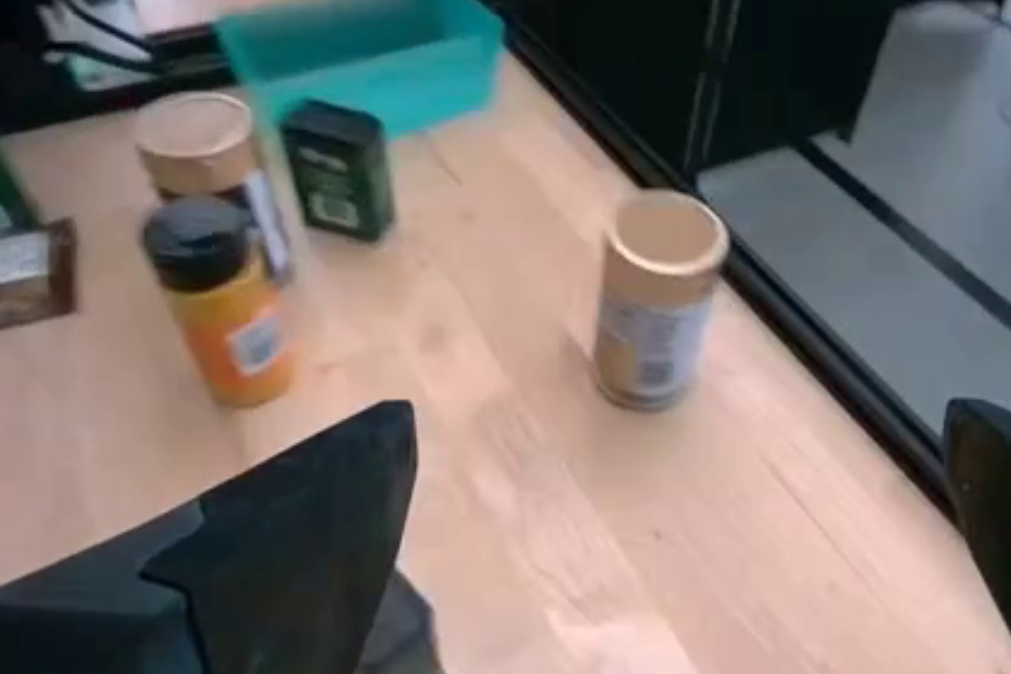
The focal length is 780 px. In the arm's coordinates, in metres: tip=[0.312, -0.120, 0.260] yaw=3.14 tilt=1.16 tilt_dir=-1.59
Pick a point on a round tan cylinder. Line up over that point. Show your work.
Round tan cylinder: at (670, 241)
Spot straight below the gripper: below the image
Offset right in the image ≈ 0.028 m
Offset up in the image ≈ 0.222 m
Image right, in the arm's axes = (cos(yaw), sin(yaw)) = (cos(3.14), sin(3.14)) = (-1.000, 0.002)
Image up, in the arm's axes = (-sin(yaw), cos(yaw)) = (-0.002, -1.000)
Move = offset right × image right + offset up × image up = 0.028 × (-1.000, 0.002) + 0.222 × (-0.002, -1.000) = (-0.028, -0.222) m
New position = tip + move = (0.312, -0.120) + (-0.028, -0.222) = (0.284, -0.342) m
Distance to move = √((-0.028)² + (-0.222)²) = 0.224 m
Lined up already (within 0.02 m)? 0.224 ≥ 0.02, so no
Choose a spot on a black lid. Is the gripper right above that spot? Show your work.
Black lid: at (198, 225)
Spot straight below the gripper: below the image
Offset right in the image ≈ -0.187 m
Offset up in the image ≈ 0.207 m
Image right, in the arm's axes = (cos(yaw), sin(yaw)) = (cos(3.14), sin(3.14)) = (-1.000, 0.002)
Image up, in the arm's axes = (-sin(yaw), cos(yaw)) = (-0.002, -1.000)
Move = offset right × image right + offset up × image up = -0.187 × (-1.000, 0.002) + 0.207 × (-0.002, -1.000) = (0.187, -0.207) m
New position = tip + move = (0.312, -0.120) + (0.187, -0.207) = (0.499, -0.327) m
Distance to move = √(0.187² + (-0.207)²) = 0.279 m
Lined up (within 0.02 m)? 0.279 ≥ 0.02, so no
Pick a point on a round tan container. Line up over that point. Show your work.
Round tan container: at (198, 145)
Spot straight below the gripper: below the image
Offset right in the image ≈ -0.213 m
Offset up in the image ≈ 0.273 m
Image right, in the arm's axes = (cos(yaw), sin(yaw)) = (cos(3.14), sin(3.14)) = (-1.000, 0.002)
Image up, in the arm's axes = (-sin(yaw), cos(yaw)) = (-0.002, -1.000)
Move = offset right × image right + offset up × image up = -0.213 × (-1.000, 0.002) + 0.273 × (-0.002, -1.000) = (0.212, -0.273) m
New position = tip + move = (0.312, -0.120) + (0.212, -0.273) = (0.524, -0.393) m
Distance to move = √(0.212² + (-0.273)²) = 0.346 m
Lined up already (within 0.02 m)? 0.346 ≥ 0.02, so no
